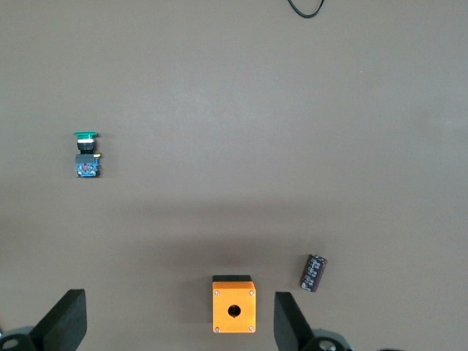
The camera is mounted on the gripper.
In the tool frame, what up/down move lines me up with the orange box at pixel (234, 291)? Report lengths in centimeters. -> The TCP, moving up or down in the gripper's frame to center on the orange box at pixel (234, 291), needs to go 16.5 centimeters down.
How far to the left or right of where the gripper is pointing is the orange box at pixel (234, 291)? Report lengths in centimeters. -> The horizontal offset in the image from the tool tip to the orange box at pixel (234, 291) is 6.4 centimeters right.
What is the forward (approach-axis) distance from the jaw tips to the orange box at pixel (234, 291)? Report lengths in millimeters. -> The remaining forward travel before the fingers are even with the orange box at pixel (234, 291) is 358 millimeters.
